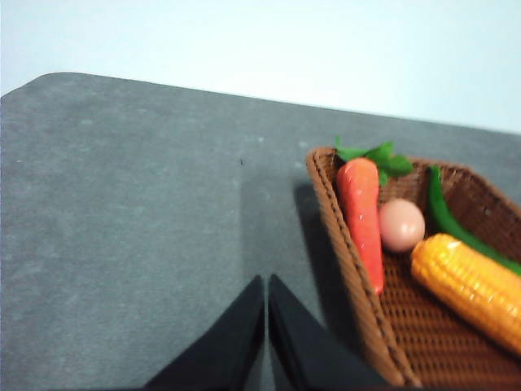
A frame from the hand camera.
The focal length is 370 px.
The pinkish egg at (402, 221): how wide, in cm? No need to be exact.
4
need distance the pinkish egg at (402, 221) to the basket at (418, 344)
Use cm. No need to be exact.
10
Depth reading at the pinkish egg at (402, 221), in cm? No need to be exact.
32
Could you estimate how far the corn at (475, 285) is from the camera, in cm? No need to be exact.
26
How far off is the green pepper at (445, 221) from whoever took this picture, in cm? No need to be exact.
36
